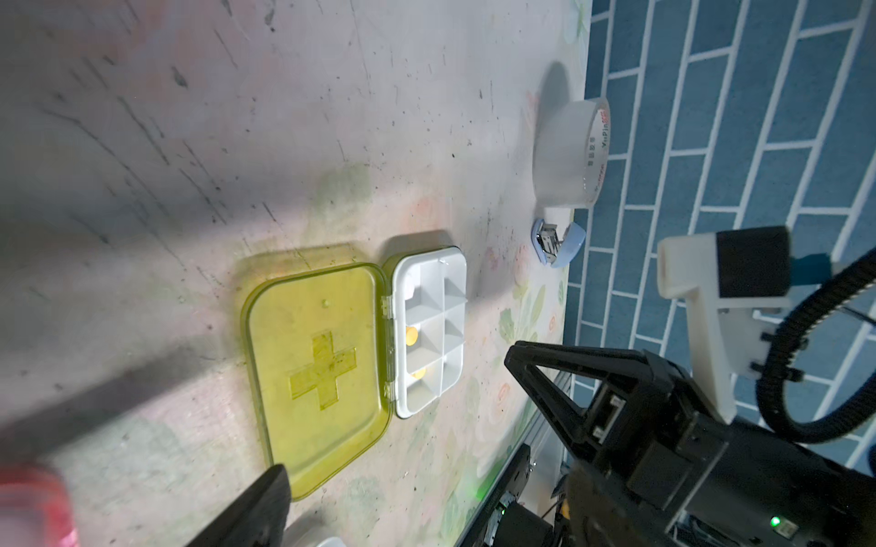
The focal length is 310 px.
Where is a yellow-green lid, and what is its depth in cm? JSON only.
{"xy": [315, 323], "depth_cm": 14.4}
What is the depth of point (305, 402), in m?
0.148
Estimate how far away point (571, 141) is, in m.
0.270
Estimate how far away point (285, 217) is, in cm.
12.5
